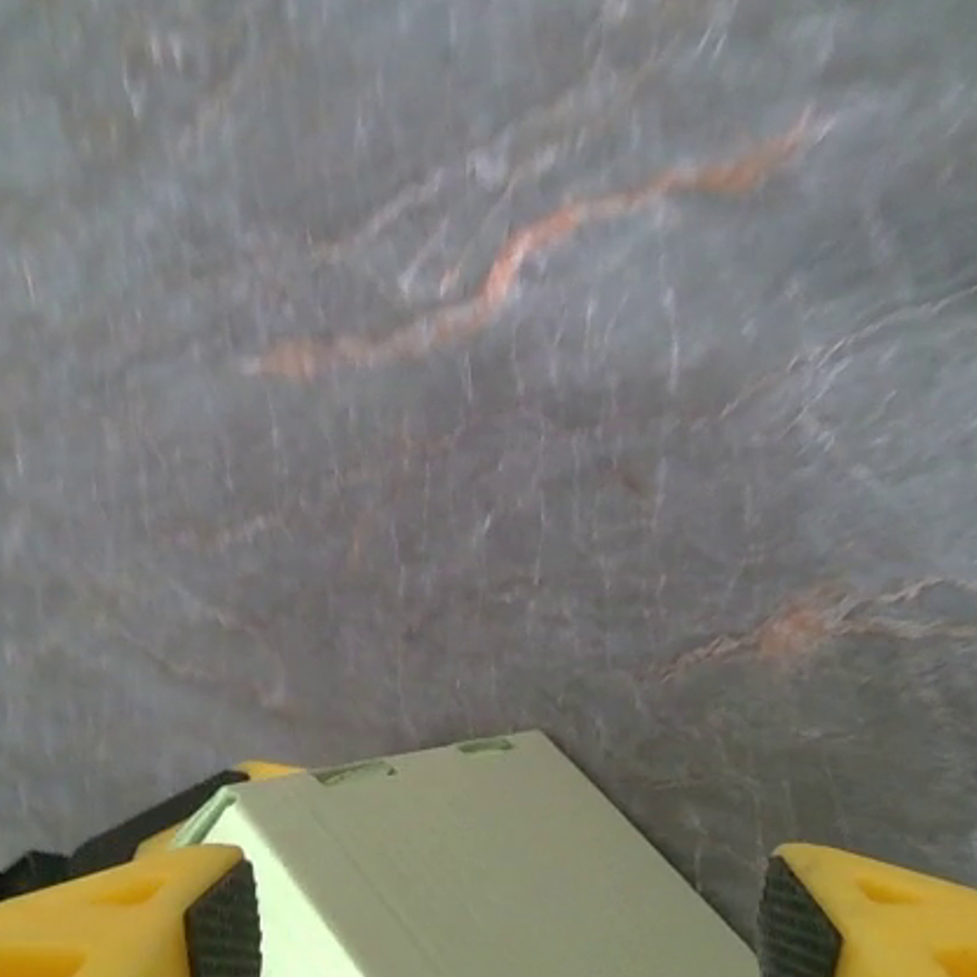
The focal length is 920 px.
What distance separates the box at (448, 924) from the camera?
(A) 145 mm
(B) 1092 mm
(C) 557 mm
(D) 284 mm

A

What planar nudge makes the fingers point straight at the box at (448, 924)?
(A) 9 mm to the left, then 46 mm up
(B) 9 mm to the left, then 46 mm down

B

